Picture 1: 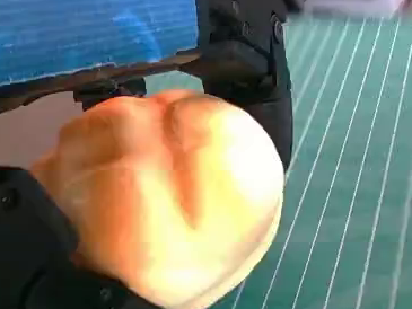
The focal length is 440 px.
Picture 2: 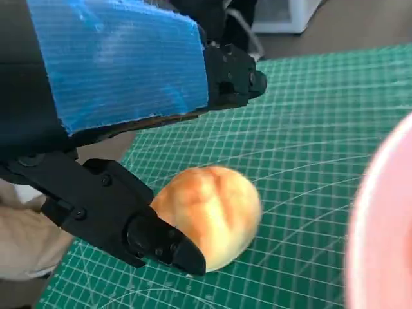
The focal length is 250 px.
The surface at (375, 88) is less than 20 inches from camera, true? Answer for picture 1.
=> Yes
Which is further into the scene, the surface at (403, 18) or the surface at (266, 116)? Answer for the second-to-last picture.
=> The surface at (403, 18)
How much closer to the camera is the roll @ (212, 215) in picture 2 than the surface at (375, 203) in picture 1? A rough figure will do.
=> 1 inch
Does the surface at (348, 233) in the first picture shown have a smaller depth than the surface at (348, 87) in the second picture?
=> Yes
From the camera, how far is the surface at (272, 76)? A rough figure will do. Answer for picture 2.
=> 12 inches
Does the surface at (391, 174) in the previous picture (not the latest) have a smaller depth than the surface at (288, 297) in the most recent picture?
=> No
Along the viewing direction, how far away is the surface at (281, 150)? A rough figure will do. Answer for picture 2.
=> 9 inches
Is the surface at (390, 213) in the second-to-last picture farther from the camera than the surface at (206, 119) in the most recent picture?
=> No
